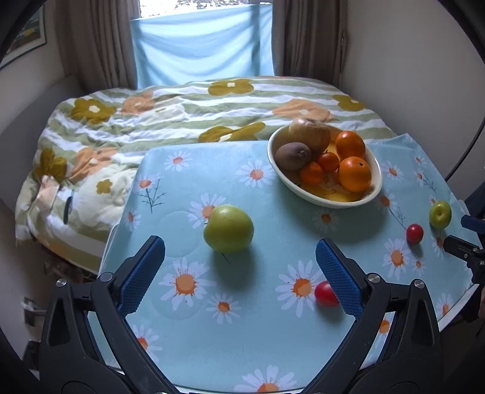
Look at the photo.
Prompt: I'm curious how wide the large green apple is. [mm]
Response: Roughly 52 millimeters.

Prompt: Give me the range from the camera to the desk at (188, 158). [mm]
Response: Roughly 331 millimeters.

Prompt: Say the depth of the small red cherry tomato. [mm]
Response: Its depth is about 154 millimeters.

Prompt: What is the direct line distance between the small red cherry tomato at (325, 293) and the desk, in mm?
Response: Roughly 302 millimeters.

